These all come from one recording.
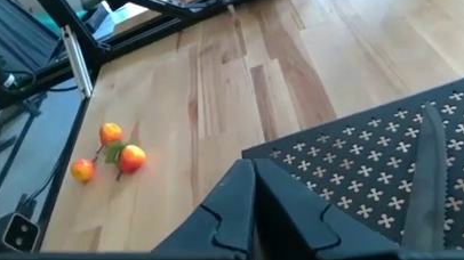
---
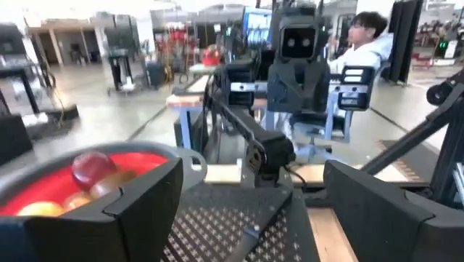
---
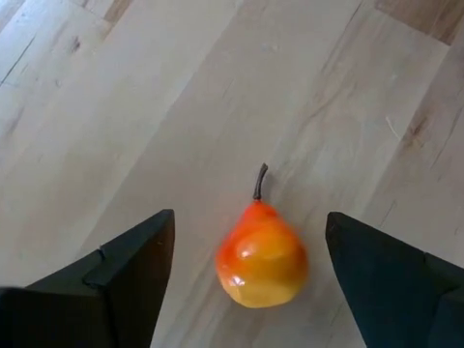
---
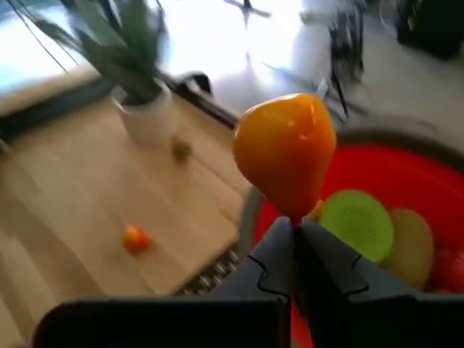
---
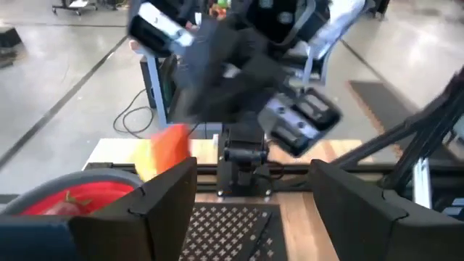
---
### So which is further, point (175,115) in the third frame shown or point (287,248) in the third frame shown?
Point (175,115) in the third frame shown sits farther back.

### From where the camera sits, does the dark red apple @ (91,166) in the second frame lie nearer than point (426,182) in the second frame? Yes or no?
yes

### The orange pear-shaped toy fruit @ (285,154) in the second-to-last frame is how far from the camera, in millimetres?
Looks like 76 millimeters.

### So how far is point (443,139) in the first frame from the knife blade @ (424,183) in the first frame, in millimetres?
Roughly 29 millimeters in a straight line.

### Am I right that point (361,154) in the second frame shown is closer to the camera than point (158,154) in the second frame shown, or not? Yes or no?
no

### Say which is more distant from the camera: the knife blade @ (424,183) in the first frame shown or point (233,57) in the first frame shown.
Point (233,57) in the first frame shown is the more distant one.

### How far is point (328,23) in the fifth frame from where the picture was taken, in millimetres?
181 millimeters, roughly.

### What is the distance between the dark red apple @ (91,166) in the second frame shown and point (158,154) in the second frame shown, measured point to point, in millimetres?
My estimate is 85 millimeters.

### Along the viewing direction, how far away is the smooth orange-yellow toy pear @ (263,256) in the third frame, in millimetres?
About 100 millimeters.

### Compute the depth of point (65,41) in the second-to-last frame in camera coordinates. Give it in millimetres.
I'd estimate 434 millimeters.

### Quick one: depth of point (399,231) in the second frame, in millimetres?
The depth is 65 millimeters.

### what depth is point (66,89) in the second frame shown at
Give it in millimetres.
I'd estimate 5108 millimeters.

